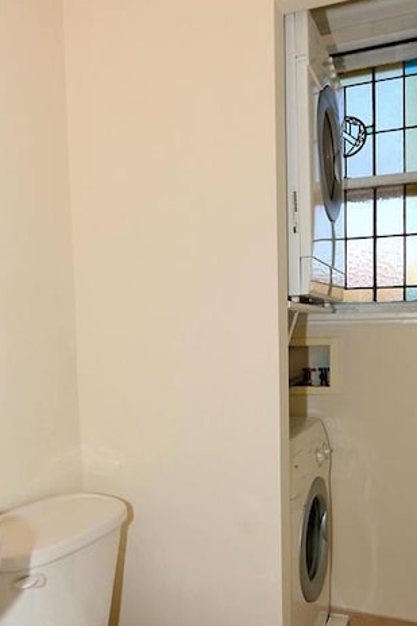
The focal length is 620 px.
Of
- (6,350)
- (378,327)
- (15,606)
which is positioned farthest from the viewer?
(378,327)

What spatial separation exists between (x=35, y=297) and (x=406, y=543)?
1.73 metres

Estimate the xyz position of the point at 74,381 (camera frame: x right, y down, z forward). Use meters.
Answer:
(-0.42, 0.22, 1.93)

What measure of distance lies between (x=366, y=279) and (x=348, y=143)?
57 centimetres

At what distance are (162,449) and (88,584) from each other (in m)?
0.48

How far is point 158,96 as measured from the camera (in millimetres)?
1879

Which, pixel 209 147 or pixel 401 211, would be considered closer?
pixel 209 147

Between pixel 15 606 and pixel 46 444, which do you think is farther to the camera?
pixel 46 444

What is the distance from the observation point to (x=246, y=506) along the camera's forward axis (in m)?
1.71

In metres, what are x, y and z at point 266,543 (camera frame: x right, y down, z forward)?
(0.16, 0.65, 1.68)

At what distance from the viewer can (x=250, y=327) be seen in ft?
5.67

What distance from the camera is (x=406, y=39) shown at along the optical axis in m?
2.66

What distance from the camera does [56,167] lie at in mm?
1926

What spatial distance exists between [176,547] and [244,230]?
940 mm

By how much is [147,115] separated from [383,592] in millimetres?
1995

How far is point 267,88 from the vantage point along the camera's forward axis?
1747 mm

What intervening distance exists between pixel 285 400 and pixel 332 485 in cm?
98

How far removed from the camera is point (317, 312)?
2488 millimetres

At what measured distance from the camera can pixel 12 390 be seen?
1.66m

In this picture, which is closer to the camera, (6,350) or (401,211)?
(6,350)

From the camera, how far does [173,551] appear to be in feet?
5.87

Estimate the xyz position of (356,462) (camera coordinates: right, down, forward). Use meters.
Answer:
(0.61, 0.62, 2.51)

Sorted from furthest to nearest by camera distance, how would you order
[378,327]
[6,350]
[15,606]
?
[378,327] → [6,350] → [15,606]
